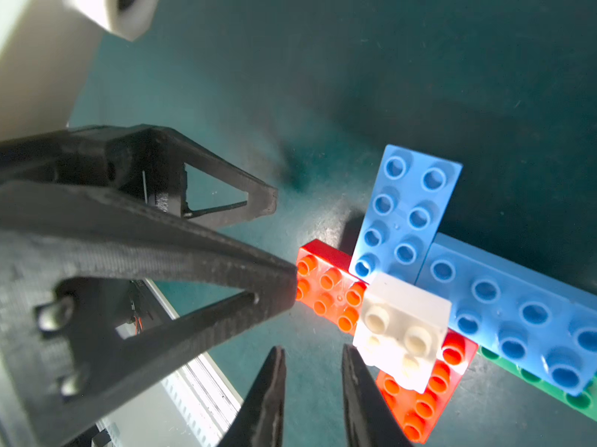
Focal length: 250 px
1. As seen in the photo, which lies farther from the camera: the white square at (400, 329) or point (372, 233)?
Point (372, 233), it's more distant.
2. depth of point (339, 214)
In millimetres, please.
Depth: 176 millimetres.
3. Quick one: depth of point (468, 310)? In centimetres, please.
10.5 centimetres from the camera.
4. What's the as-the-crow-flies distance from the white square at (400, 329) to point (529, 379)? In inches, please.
It comes to 2.6 inches.
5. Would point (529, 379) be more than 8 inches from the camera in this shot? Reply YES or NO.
NO
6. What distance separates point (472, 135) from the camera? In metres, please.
I'd estimate 0.129 metres.
